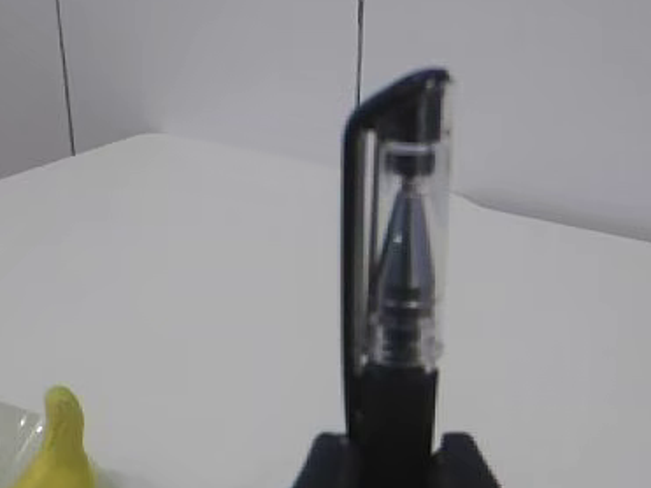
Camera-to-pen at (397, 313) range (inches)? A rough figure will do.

4

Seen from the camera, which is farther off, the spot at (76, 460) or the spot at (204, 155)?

spot at (204, 155)

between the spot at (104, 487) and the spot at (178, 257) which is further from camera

spot at (178, 257)

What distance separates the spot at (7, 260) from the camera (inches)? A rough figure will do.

28

